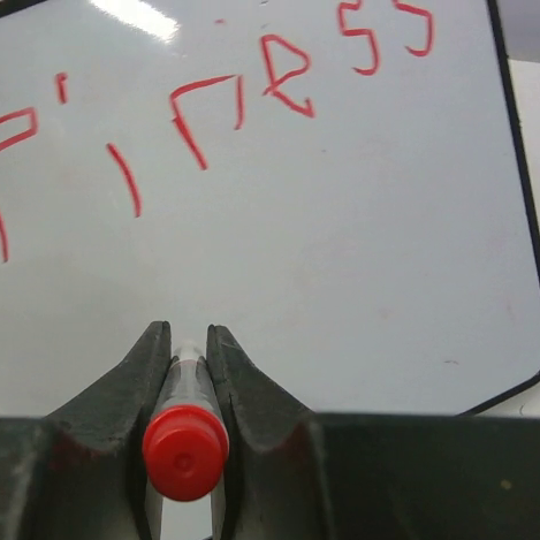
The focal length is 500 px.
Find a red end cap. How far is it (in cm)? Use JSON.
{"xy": [185, 440], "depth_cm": 7.7}
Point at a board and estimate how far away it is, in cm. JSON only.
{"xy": [233, 164], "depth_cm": 23.9}
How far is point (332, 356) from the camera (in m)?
0.271
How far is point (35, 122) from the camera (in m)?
0.220
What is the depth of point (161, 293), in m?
0.245
